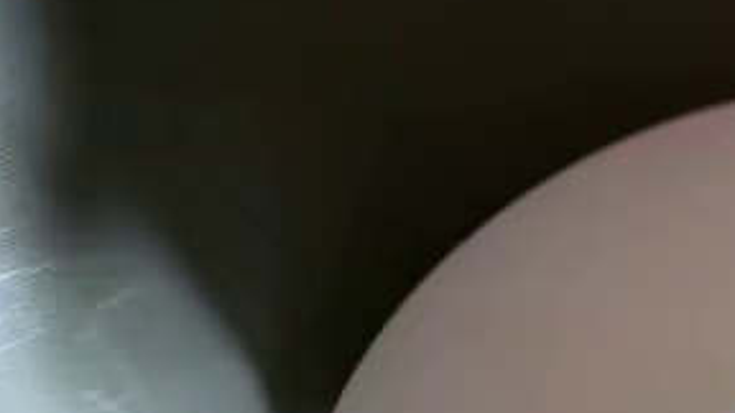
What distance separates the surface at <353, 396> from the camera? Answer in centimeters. approximately 8.5 cm
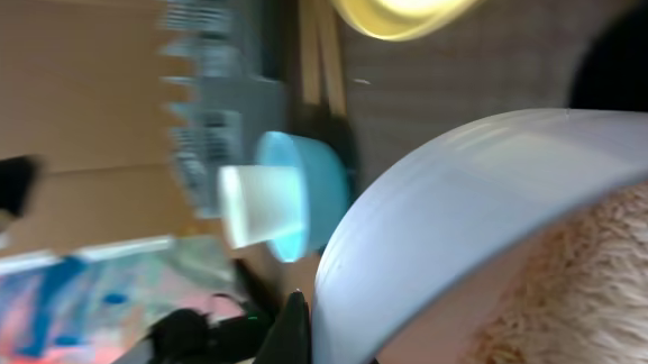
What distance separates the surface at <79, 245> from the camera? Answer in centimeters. approximately 85.9 cm
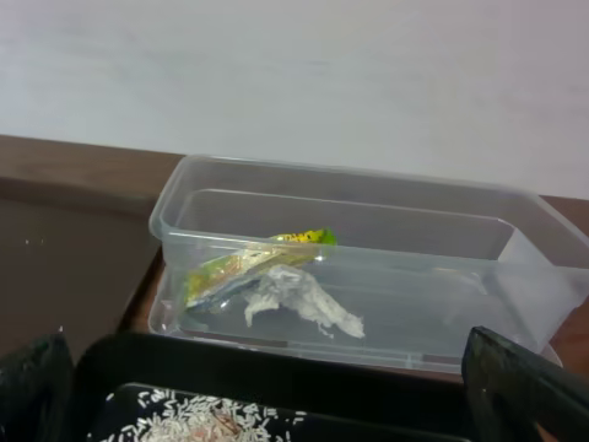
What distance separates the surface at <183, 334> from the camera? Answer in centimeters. approximately 30.2 cm
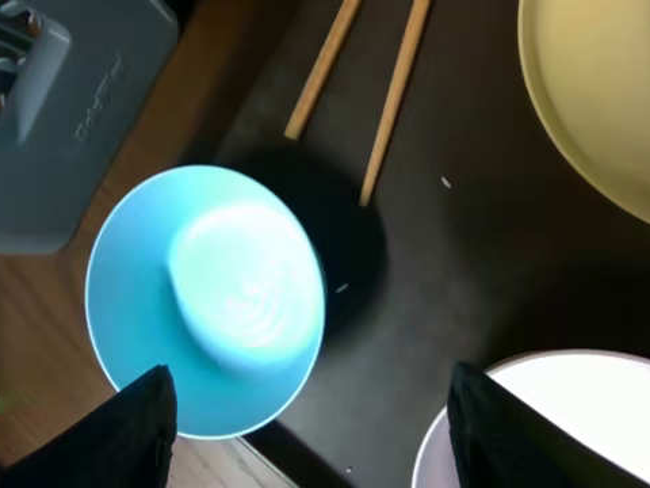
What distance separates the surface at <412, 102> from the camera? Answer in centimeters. approximately 21.1 cm
